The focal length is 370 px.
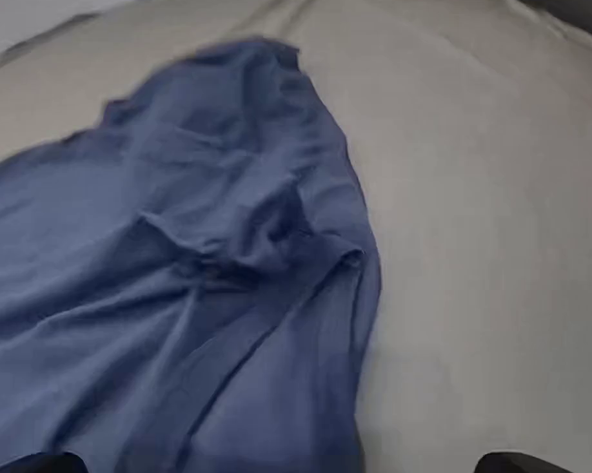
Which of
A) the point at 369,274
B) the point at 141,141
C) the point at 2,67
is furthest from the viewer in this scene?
the point at 2,67

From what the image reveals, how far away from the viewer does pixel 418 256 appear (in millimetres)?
190

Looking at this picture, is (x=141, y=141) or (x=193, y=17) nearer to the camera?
(x=141, y=141)

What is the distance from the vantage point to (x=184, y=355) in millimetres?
156

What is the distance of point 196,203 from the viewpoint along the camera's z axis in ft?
0.718

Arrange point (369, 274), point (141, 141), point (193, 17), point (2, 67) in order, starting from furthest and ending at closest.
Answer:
1. point (2, 67)
2. point (193, 17)
3. point (141, 141)
4. point (369, 274)

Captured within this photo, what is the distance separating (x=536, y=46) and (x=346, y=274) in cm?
46.6

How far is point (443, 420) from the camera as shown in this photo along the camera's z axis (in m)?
0.133

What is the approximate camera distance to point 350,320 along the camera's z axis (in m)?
0.163

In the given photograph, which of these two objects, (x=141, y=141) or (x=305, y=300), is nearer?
(x=305, y=300)

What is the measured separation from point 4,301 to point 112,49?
1.701ft

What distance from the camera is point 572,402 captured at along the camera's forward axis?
12.9 cm

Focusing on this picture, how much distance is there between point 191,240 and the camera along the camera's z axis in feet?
0.625

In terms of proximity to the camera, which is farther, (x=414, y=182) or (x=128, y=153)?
(x=128, y=153)

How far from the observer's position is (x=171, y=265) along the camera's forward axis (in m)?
0.187

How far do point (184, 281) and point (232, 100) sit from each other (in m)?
0.159

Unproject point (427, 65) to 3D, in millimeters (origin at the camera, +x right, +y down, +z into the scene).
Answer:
(134, -178, 341)

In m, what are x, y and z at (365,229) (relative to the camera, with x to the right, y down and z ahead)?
(0.038, -0.004, 0.202)

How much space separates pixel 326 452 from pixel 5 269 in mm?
242

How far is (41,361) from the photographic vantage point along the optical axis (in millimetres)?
158

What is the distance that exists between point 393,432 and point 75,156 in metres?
0.325

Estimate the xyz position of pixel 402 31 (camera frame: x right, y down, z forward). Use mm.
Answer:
(134, -263, 413)

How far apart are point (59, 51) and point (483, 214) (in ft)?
2.888
